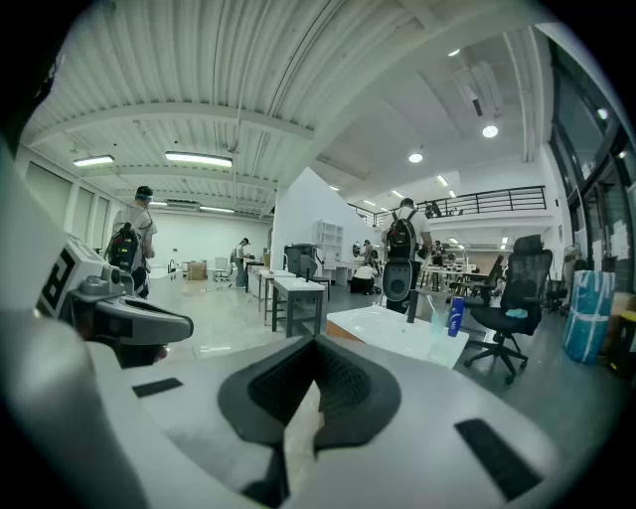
Taking depth into account, what's the distance between the point at [421, 143] and the point at [439, 223]?
a: 5.5 metres
b: 0.8 metres
c: 2.9 metres
d: 1.5 metres
c
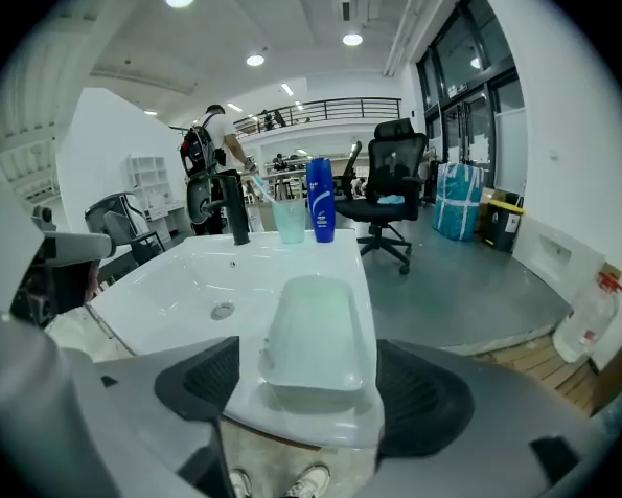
Taking depth into account, what's the distance between the point at [314, 117] and the point at [274, 144]?
a: 2.3 metres
b: 1.6 metres
b
